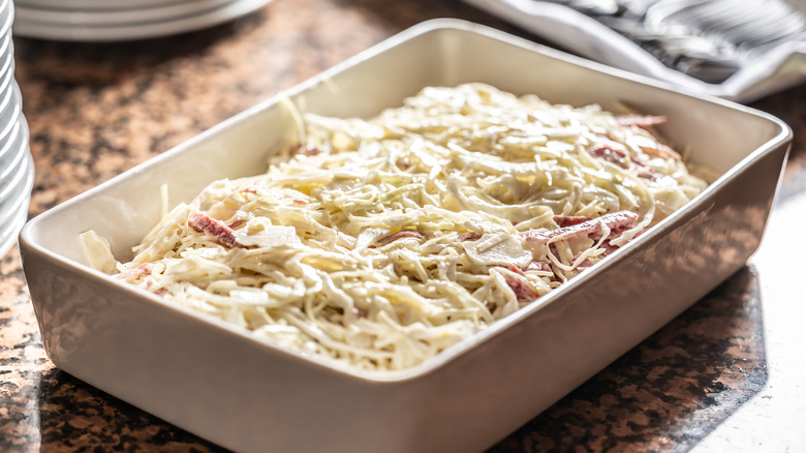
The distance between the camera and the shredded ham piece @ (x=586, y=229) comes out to 71 centimeters.
